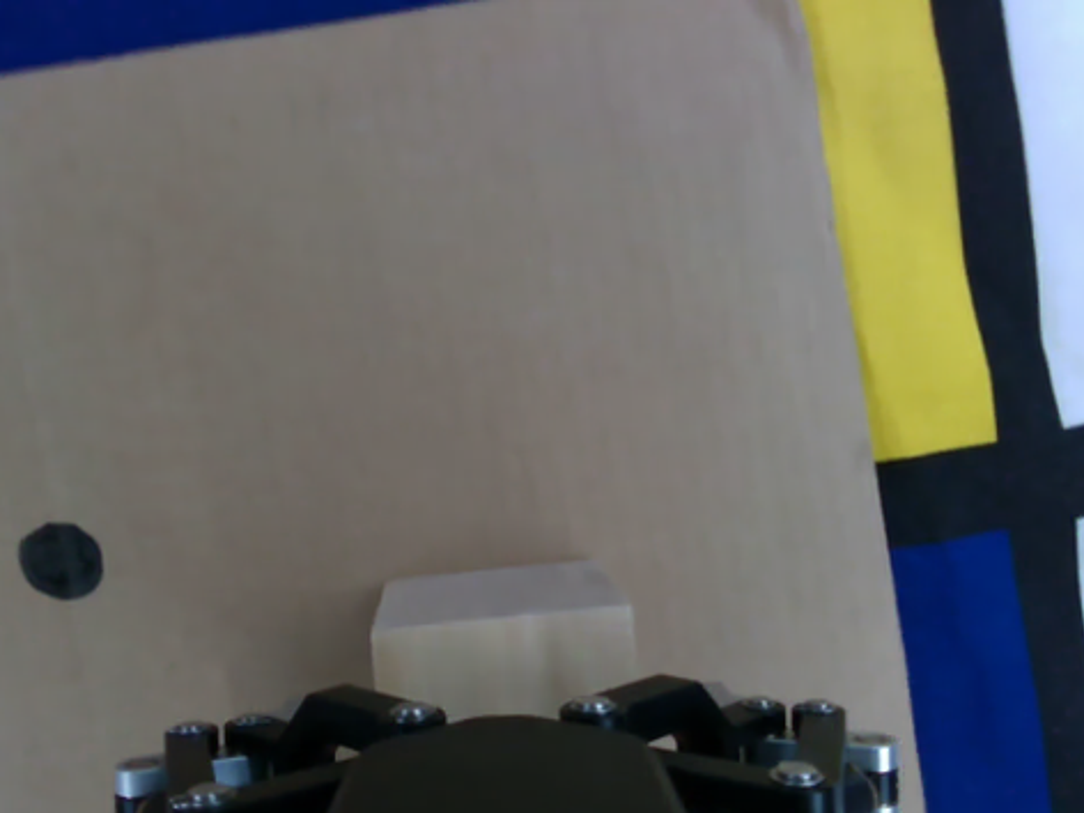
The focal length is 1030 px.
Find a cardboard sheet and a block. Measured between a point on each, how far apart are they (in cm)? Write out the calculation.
Cardboard sheet: at (345, 306), depth ≈ 29.0 cm
Block: at (504, 641), depth ≈ 23.2 cm
Difference in the image plane ≈ 9.3 cm
Depth difference = 29.0 - 23.2 = 5.8 cm
Total distance = √(difference in the image plane² + depth difference²) = √(9.3² + 5.8²) = 11.0 cm
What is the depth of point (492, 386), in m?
0.29
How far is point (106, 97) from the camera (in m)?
0.28
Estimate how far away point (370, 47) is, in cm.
28.7
